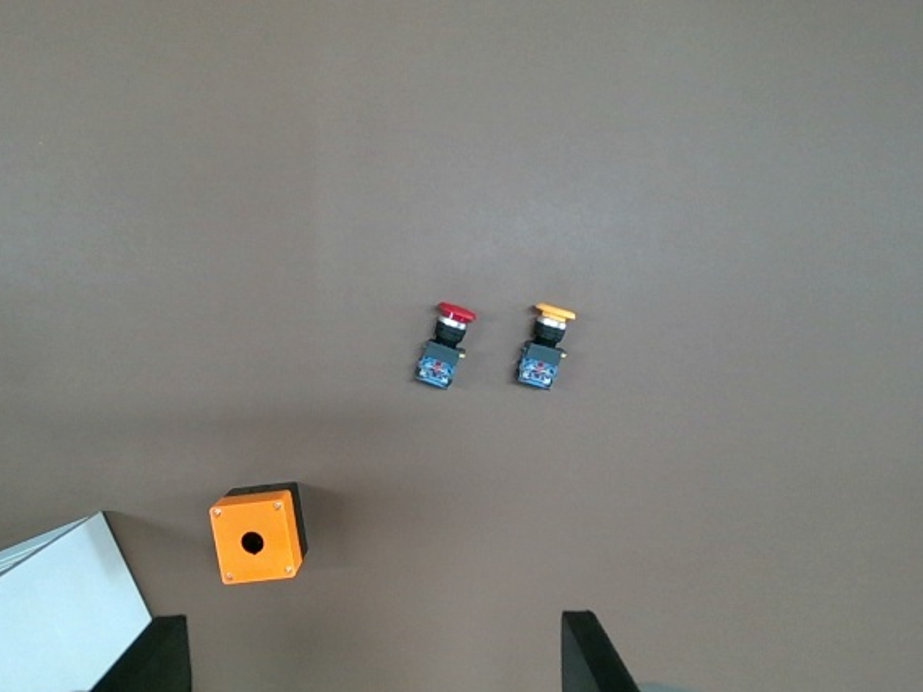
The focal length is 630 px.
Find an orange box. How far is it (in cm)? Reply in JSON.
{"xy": [258, 523], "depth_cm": 59.3}
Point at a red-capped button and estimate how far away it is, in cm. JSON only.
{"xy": [451, 310], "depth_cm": 59.3}
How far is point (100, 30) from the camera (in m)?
0.591
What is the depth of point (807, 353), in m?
0.613
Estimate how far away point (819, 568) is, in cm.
64.4
